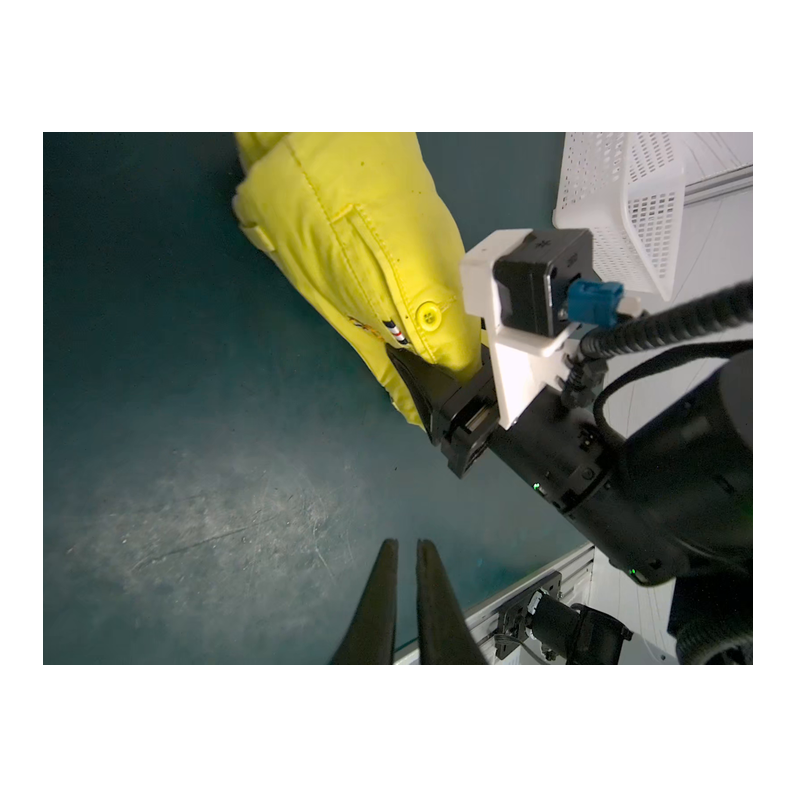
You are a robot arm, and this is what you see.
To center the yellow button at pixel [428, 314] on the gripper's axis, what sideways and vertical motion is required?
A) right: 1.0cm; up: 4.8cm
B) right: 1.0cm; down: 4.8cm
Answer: A
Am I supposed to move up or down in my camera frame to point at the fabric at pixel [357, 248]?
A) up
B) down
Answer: A
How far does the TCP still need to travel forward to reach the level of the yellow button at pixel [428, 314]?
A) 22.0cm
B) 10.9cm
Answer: B
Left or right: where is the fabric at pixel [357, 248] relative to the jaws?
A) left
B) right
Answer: A
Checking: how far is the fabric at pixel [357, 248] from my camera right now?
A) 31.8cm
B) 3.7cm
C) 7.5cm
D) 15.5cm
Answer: D
